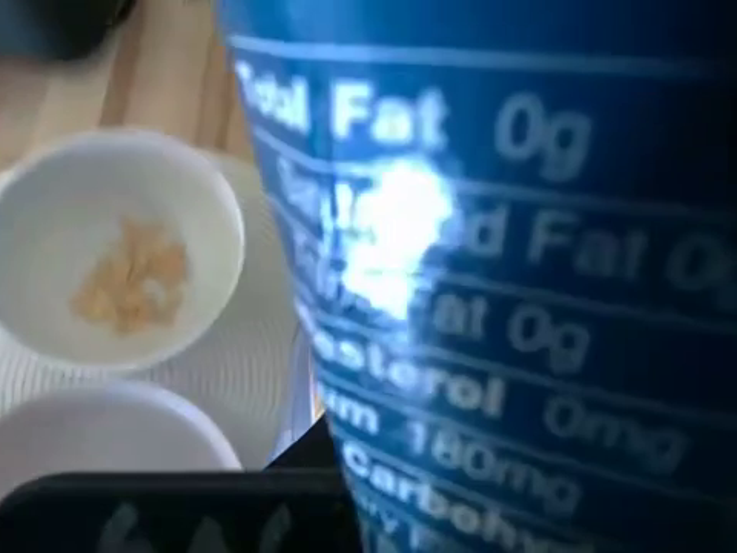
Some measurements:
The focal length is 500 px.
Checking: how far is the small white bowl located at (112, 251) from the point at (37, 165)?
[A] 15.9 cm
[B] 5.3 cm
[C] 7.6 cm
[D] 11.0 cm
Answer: [C]
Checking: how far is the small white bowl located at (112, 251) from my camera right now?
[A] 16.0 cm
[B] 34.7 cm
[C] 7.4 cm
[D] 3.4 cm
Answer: [B]
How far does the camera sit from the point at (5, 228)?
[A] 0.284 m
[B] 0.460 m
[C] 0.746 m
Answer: [A]
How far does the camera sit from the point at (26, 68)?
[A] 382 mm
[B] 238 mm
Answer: [A]
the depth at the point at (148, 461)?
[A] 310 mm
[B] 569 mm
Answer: [A]
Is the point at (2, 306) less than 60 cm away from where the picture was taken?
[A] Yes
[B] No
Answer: [A]
